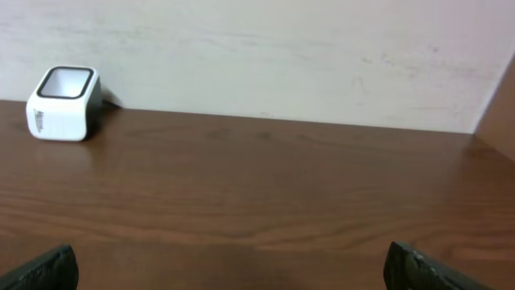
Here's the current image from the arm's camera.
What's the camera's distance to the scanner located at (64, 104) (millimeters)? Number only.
458
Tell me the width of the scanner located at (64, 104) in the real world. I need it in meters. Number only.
0.115
